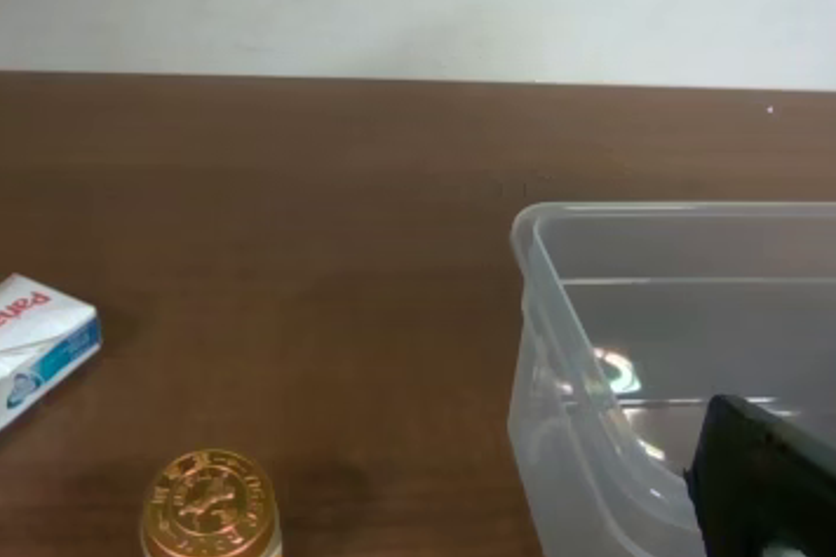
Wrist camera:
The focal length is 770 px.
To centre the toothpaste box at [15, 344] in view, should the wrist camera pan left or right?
Left
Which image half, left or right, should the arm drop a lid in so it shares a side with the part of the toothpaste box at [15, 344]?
Left
